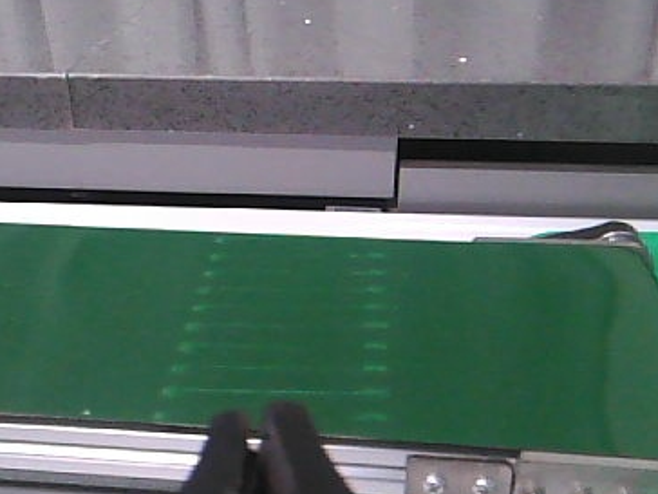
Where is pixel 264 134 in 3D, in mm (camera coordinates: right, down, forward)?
(-43, -75, 595)

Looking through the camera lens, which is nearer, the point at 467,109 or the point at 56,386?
the point at 56,386

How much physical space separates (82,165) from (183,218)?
0.084m

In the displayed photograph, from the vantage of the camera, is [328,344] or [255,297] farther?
[255,297]

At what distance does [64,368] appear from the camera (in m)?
0.332

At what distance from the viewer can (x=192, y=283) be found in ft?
1.283

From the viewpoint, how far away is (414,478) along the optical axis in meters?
0.300

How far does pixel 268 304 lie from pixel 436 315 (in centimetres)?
7.0

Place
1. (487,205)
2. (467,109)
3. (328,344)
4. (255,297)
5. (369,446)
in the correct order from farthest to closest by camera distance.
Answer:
(487,205) > (467,109) > (255,297) > (328,344) > (369,446)

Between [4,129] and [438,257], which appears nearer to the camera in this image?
[438,257]

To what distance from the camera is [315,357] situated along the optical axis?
34.3cm

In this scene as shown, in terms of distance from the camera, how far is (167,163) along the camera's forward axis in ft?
2.028

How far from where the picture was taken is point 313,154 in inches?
24.06

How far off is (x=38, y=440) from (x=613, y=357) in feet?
0.698

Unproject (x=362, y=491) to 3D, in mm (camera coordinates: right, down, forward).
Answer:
(11, 83, 306)

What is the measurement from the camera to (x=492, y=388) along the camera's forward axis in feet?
1.073

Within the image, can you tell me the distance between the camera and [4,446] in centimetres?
30.7

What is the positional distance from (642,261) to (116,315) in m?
0.235

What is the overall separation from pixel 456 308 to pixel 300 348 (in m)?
0.071

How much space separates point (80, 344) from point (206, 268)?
0.077 metres

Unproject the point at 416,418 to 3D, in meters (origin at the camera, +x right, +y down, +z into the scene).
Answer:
(0.030, 0.059, 0.310)

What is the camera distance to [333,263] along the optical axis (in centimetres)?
40.8

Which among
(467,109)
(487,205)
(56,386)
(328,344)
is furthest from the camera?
(487,205)
